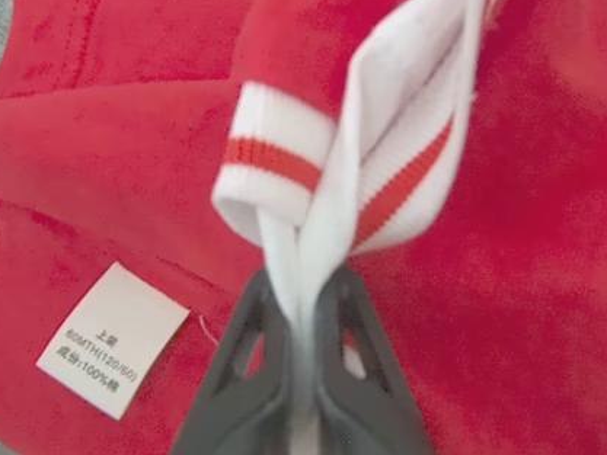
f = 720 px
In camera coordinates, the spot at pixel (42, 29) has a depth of 189 millimetres.
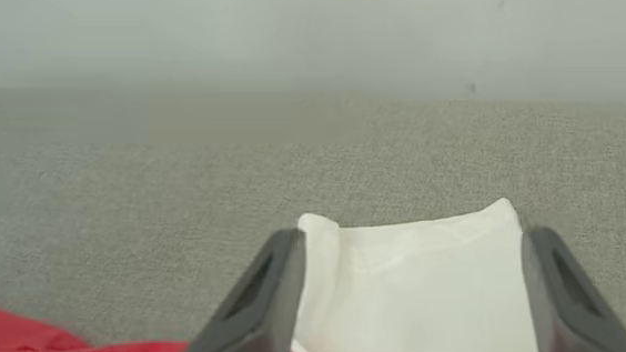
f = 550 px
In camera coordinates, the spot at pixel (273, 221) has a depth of 299 millimetres.
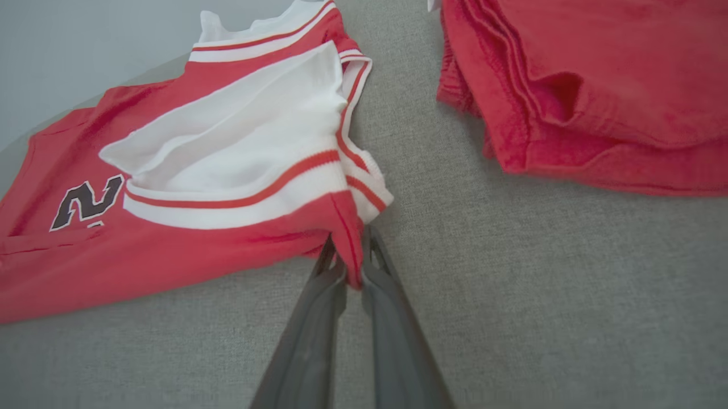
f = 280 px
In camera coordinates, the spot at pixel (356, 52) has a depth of 197 millimetres.
